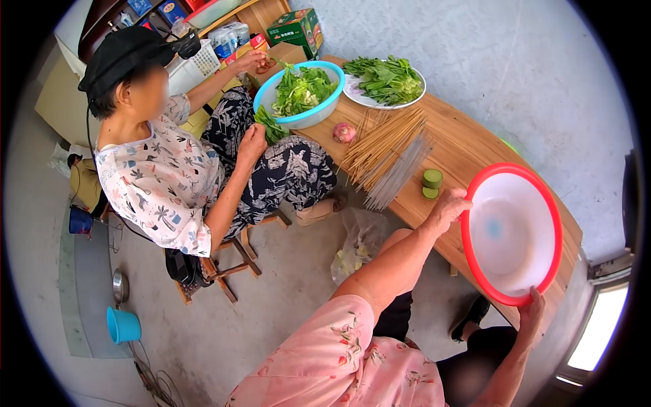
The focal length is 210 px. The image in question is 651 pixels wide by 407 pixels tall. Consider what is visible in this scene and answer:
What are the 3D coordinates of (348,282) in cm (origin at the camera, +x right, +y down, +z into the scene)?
(4.3, 12.7, 31.0)

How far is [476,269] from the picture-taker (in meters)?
0.34

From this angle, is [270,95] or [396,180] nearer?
[396,180]

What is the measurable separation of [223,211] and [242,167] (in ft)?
0.40

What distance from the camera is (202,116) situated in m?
0.91

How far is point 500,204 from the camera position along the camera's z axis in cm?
45.7

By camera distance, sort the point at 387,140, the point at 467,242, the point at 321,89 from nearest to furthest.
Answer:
the point at 467,242 → the point at 387,140 → the point at 321,89

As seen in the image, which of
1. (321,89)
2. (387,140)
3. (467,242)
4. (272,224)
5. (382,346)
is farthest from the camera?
(272,224)

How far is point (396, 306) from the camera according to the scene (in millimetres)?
364

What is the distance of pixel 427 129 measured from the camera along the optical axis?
2.054 ft

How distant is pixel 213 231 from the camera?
1.504 feet

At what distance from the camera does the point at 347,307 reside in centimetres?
25.6

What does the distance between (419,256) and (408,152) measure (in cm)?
40.1

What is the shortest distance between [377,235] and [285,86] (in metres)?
0.69

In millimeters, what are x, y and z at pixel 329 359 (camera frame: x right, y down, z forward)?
(8, 160, 168)

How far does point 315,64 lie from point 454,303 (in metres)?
1.16

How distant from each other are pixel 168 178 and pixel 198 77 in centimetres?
66.3

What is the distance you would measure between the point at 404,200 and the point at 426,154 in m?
0.18

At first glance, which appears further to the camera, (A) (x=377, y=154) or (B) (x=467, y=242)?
(A) (x=377, y=154)

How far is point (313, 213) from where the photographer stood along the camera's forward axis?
0.87m

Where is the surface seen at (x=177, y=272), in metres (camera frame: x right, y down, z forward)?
(-0.578, 0.282, 0.659)

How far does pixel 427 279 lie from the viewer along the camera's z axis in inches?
28.68

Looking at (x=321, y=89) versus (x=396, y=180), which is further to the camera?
(x=321, y=89)
